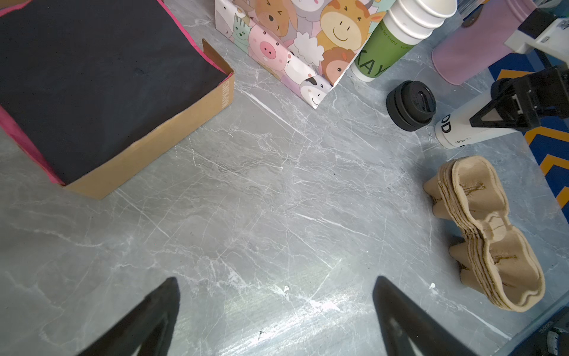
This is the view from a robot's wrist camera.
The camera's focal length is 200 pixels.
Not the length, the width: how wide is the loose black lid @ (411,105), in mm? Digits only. 91
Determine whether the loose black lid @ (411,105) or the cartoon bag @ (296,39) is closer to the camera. cartoon bag
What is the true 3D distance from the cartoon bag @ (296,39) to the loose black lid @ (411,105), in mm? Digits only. 244
